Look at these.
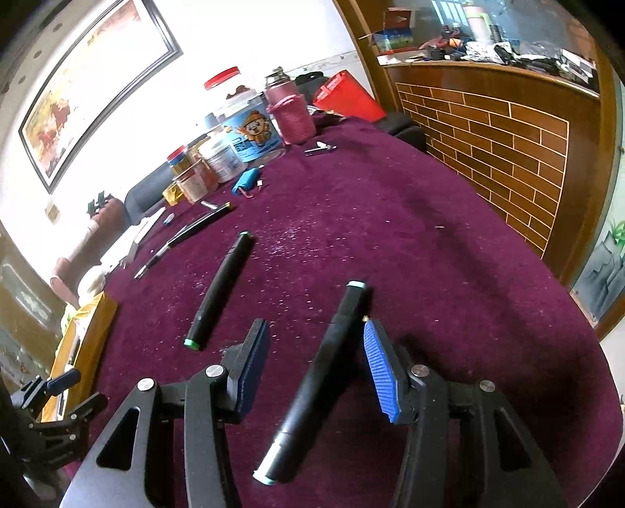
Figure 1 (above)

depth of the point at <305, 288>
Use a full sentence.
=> The camera sees the point at <305, 288> at a depth of 19.7cm.
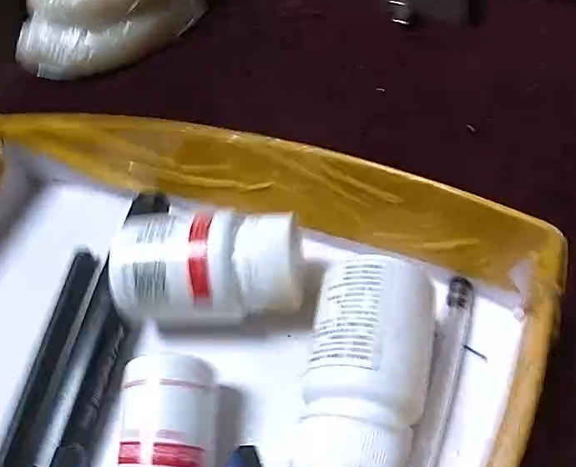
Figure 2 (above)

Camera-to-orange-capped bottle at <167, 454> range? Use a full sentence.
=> Along the camera's viewing axis, the orange-capped bottle at <167, 454> is 12.0cm out.
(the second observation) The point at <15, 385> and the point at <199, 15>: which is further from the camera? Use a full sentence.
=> Of the point at <15, 385> and the point at <199, 15>, the camera is farther from the point at <199, 15>.
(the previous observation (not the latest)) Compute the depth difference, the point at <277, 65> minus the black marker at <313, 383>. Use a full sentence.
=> Taking the black marker at <313, 383> as the reference, the point at <277, 65> is farther away by 111.1cm.
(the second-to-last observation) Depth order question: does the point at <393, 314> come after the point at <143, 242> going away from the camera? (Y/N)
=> N.
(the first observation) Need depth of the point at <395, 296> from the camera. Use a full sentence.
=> The depth of the point at <395, 296> is 15.9cm.
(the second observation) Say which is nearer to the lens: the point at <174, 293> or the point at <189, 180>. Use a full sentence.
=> The nearer to the camera, of the point at <174, 293> and the point at <189, 180>, is the point at <174, 293>.
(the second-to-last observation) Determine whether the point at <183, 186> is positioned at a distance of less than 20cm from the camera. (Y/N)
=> N.
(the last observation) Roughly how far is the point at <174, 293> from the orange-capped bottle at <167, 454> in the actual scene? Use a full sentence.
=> The segment joining the point at <174, 293> and the orange-capped bottle at <167, 454> has a length of 4.5cm.
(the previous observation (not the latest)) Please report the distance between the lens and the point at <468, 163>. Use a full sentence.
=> The depth at the point at <468, 163> is 73.9cm.
